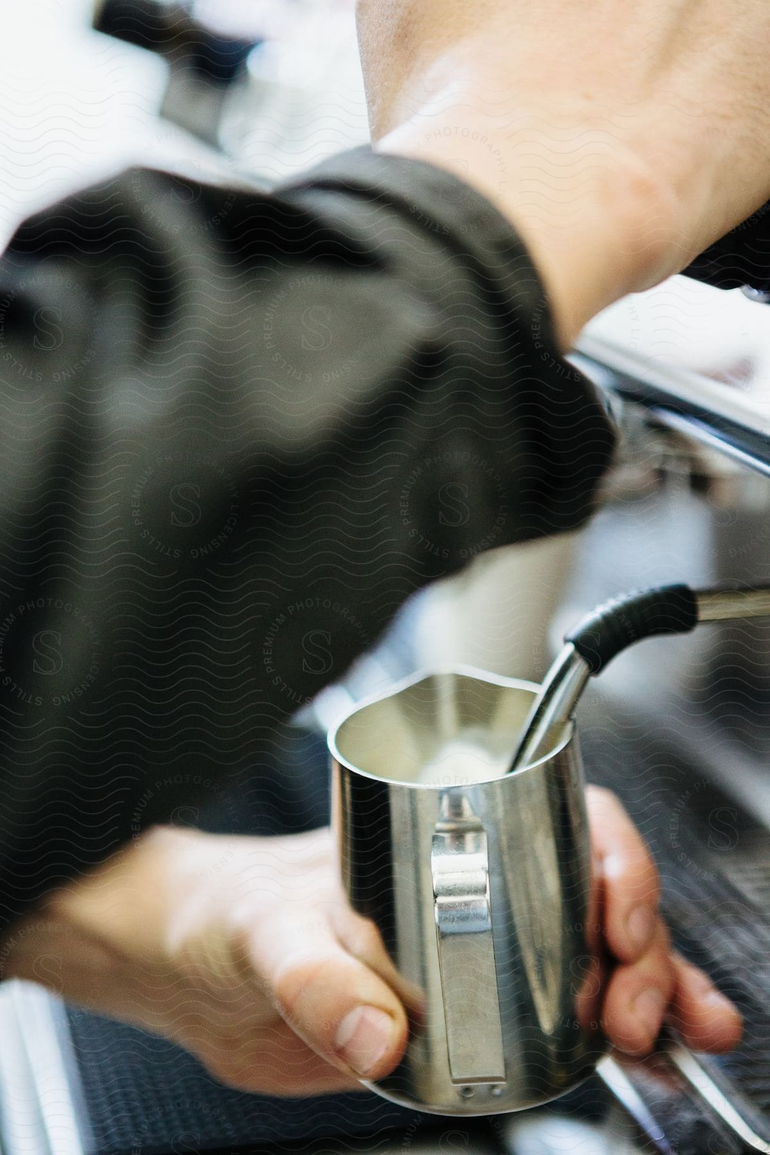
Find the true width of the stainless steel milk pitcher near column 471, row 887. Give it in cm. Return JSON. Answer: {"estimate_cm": 6.5}
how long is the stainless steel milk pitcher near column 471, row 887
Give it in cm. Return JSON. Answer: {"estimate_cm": 12.1}
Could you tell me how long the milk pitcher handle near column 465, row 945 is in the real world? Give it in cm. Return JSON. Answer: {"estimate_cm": 7.6}
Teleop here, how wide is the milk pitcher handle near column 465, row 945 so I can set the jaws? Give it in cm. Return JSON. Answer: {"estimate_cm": 1.5}
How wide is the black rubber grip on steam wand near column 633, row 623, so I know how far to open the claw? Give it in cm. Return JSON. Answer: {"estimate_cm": 1.5}
